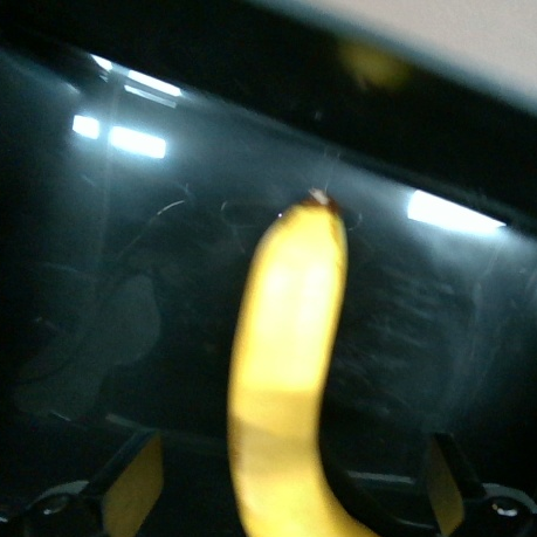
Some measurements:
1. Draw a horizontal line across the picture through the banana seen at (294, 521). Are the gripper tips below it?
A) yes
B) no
B
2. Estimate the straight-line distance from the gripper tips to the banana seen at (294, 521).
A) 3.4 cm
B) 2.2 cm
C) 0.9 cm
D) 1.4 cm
A
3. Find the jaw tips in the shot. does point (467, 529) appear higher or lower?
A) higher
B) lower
B
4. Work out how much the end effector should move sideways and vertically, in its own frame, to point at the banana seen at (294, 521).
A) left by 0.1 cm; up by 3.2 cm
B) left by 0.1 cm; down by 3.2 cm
B
